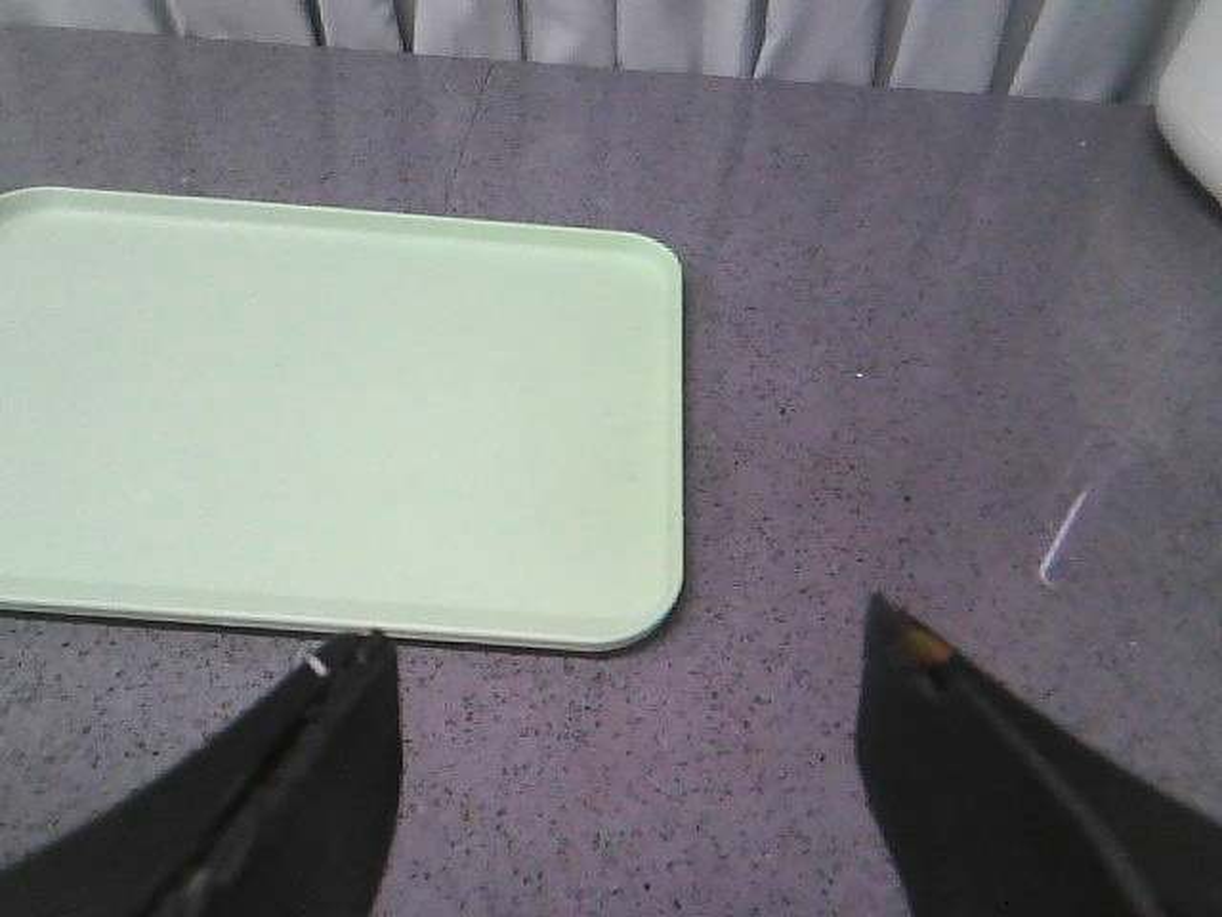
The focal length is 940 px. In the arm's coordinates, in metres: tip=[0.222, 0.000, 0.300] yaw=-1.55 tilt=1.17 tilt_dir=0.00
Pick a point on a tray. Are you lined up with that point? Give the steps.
Tray: at (302, 419)
Going straight down, the gripper lands: below the image
Offset right in the image ≈ -0.132 m
Offset up in the image ≈ 0.242 m
Image right, in the arm's axes = (cos(yaw), sin(yaw)) = (cos(-1.55), sin(-1.55)) = (0.021, -1.000)
Image up, in the arm's axes = (-sin(yaw), cos(yaw)) = (1.000, 0.021)
Move = offset right × image right + offset up × image up = -0.132 × (0.021, -1.000) + 0.242 × (1.000, 0.021) = (0.239, 0.137) m
New position = tip + move = (0.222, 0.000) + (0.239, 0.137) = (0.461, 0.137) m
Distance to move = √(0.239² + 0.137²) = 0.275 m
Lined up (within 0.02 m)? 0.275 ≥ 0.02, so no
